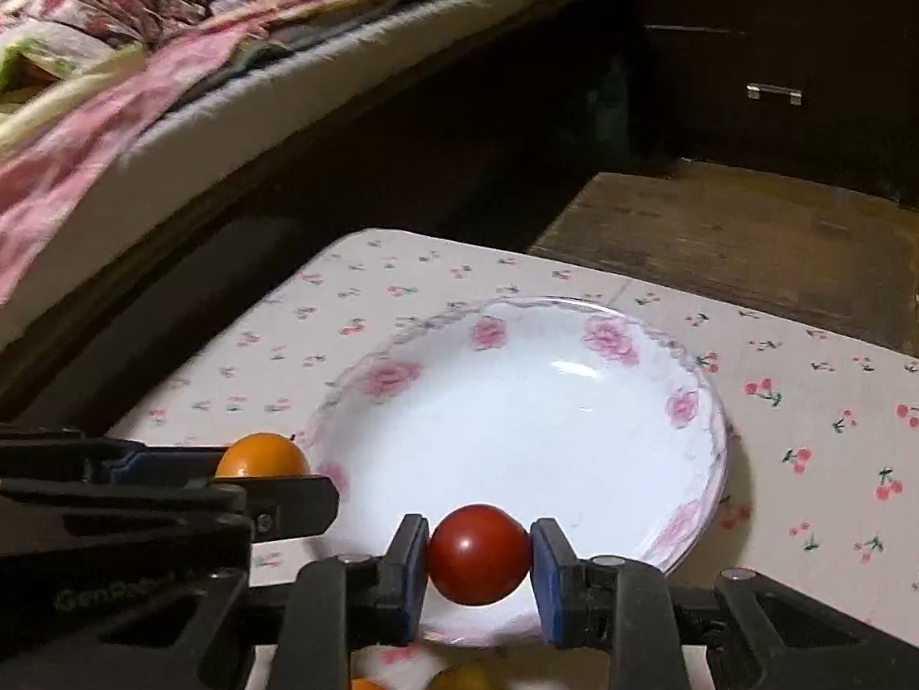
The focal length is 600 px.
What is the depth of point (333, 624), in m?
0.08
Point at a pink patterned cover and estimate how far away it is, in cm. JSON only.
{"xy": [915, 517], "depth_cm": 20.7}
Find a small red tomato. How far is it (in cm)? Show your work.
Position in the image: (481, 554)
Endpoints: (440, 592), (513, 519)
Size in pixels = √((513 − 440)² + (592 − 519)²) = 103 px
Physical size ≈ 2.4 cm
Depth = focal length × physical size / size in pixels = 600 × 2.4 / 103 = 14.0 cm
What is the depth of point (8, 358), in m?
0.31
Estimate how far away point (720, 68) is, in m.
0.83
